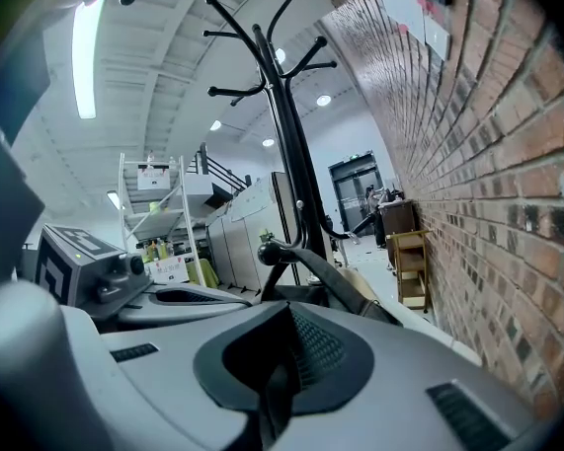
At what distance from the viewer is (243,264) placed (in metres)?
2.506

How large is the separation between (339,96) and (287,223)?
17.328 ft

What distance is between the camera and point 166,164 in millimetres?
1159

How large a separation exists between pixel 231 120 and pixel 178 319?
18.305 ft

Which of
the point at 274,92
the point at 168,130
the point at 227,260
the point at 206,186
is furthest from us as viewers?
the point at 206,186

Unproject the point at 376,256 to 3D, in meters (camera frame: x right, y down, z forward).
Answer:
(1.875, 0.604, 2.584)

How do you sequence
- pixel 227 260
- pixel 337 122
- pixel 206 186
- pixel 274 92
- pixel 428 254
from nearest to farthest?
pixel 274 92 < pixel 428 254 < pixel 227 260 < pixel 206 186 < pixel 337 122

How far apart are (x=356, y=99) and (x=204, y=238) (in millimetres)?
6138

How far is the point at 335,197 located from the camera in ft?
15.854

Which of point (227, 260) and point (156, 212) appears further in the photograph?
point (227, 260)

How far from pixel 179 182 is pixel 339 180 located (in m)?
4.695

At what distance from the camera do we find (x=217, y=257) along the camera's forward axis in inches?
125.63

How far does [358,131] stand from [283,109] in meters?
5.210

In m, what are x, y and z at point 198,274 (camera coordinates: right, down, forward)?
(-0.709, 0.407, 1.138)

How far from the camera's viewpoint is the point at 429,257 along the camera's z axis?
3.079 ft

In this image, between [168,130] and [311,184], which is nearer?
[311,184]

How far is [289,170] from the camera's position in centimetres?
23.0

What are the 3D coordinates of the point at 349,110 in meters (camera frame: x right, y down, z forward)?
(2.127, -3.833, 3.919)

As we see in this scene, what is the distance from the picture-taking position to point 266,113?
4235 mm

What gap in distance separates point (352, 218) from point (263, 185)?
149.24 inches

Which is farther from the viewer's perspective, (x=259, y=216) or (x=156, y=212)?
(x=259, y=216)

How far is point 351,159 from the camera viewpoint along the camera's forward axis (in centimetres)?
428.2

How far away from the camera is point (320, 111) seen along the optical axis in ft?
14.820
